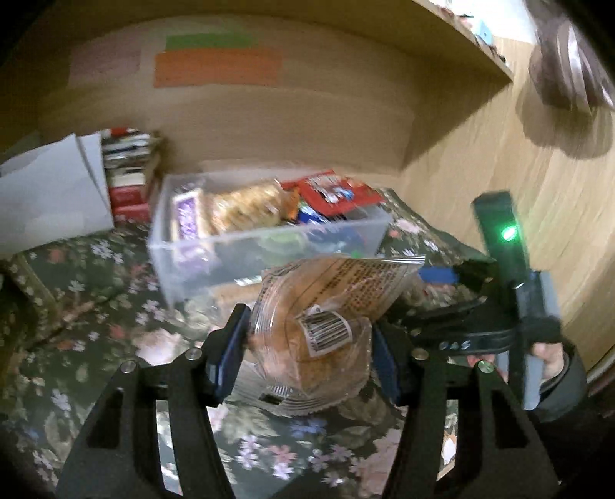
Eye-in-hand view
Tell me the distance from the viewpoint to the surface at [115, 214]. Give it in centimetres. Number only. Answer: 24.9
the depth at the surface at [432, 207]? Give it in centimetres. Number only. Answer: 44.3
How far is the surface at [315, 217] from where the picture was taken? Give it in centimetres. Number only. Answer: 27.2
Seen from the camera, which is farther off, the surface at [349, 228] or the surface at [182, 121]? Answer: surface at [182, 121]
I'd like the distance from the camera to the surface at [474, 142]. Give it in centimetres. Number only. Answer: 31.5
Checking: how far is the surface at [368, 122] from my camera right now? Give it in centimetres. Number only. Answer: 41.5
